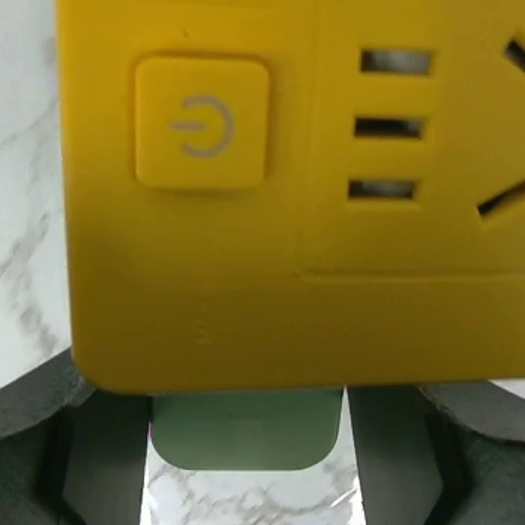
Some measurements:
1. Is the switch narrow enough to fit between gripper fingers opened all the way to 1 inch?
Yes.
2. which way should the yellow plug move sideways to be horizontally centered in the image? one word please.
left
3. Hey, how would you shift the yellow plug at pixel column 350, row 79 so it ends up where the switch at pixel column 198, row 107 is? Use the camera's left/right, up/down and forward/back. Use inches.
0.5 left, 0.1 down, 0.0 back
